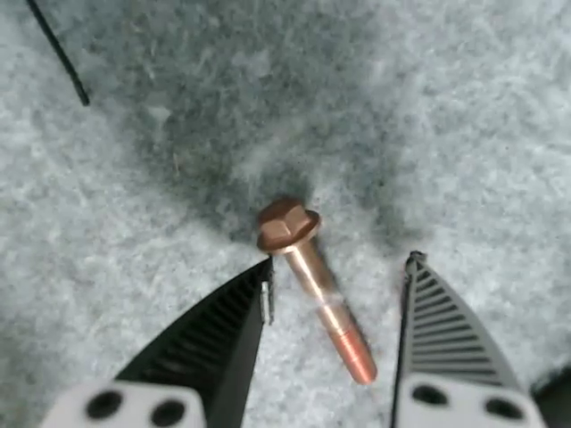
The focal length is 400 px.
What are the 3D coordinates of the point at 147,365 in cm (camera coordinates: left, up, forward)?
(2.9, -3.2, 8.6)

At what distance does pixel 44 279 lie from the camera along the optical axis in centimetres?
12.9

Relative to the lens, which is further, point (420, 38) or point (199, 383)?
point (420, 38)

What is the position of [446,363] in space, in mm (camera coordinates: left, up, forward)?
(-33, -31, 84)

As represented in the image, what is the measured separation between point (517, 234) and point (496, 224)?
10 mm

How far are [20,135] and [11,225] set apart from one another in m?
0.027

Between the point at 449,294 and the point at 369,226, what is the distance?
1.72 inches

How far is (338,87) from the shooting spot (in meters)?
0.132

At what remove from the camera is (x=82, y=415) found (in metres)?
0.069

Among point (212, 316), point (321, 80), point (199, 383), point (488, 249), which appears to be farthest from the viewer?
point (488, 249)

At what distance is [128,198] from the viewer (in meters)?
0.127

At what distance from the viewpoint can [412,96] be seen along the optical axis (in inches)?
5.38

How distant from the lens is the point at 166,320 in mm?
140

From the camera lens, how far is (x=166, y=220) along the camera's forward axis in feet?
0.430

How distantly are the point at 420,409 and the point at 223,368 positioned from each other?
41 mm

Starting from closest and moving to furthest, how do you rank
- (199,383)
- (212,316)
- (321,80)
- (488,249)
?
(199,383)
(212,316)
(321,80)
(488,249)

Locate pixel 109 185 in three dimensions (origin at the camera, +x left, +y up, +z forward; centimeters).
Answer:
(5.4, 0.9, 12.5)

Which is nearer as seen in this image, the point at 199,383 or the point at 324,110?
the point at 199,383

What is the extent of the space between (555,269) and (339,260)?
92 mm

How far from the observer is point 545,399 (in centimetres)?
17.2

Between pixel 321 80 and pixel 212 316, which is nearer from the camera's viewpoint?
pixel 212 316

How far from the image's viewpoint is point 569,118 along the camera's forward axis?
0.148m

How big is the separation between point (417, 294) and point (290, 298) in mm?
54
